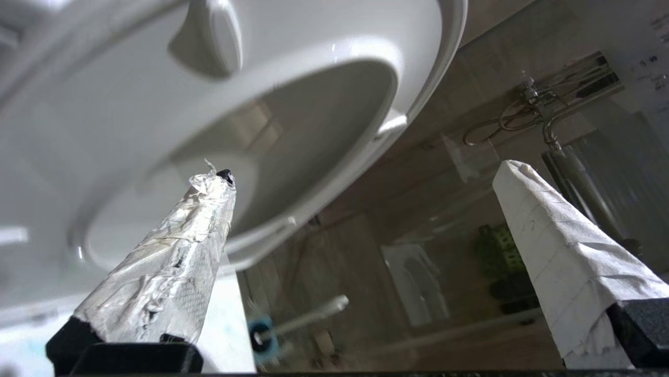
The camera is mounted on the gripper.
I need to know: is the spot at [330, 19] nearer the camera than the spot at [101, 90] is?
No.
Find the depth of the spot at [28, 144].
About 177mm.
distance from camera to the spot at [75, 95]?
About 169mm.
Depth to the spot at [84, 154], please.
About 198mm.
How far away does the spot at [53, 113] sit from the point where this was shot?
About 171mm.
need distance the spot at [53, 113] to the spot at [330, 19]
About 159mm.
In this picture, how far from the camera is the spot at [105, 103]?
About 180mm.
